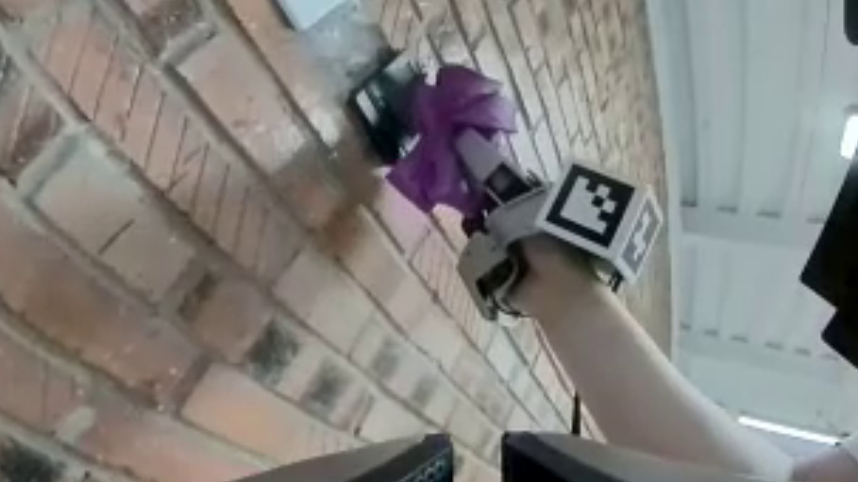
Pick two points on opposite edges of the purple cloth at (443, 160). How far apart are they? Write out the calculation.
Real size ≈ 14.4 cm
Opposite edges: (423, 211), (479, 74)
Size in the image = √((479 - 423)² + (211 - 74)²) = 148 px
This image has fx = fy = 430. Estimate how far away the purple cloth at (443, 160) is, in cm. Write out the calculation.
Distance = focal length × real size / size in the image = 430 × 14.4 / 148 = 41.8 cm
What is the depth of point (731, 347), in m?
2.739
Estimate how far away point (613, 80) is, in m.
0.965
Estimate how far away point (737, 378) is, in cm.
297.6
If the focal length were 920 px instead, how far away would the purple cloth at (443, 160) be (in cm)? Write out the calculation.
Distance = focal length × real size / size in the image = 920 × 14.4 / 148 = 89.5 cm
